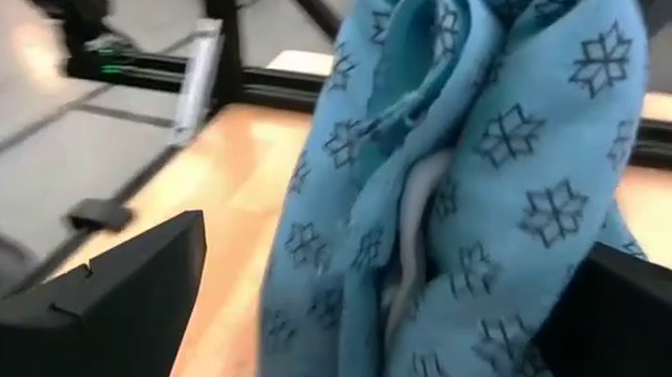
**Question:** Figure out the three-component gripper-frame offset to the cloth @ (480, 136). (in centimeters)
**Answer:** right 1.9; up 3.3; back 2.7

